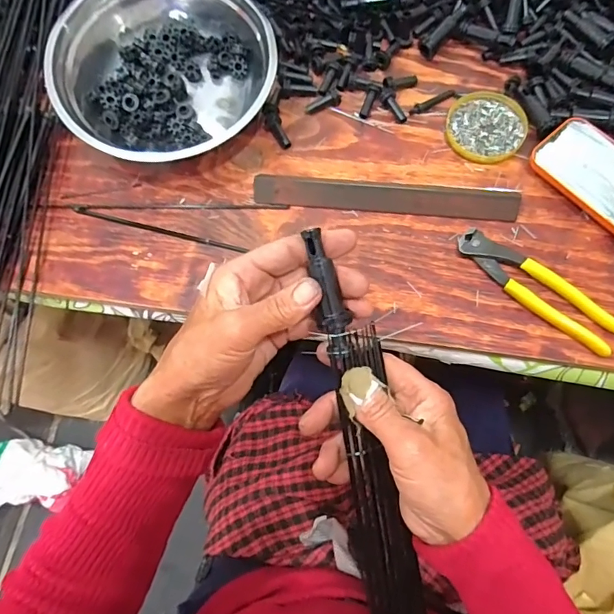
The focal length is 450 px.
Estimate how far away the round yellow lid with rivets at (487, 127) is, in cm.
48.3
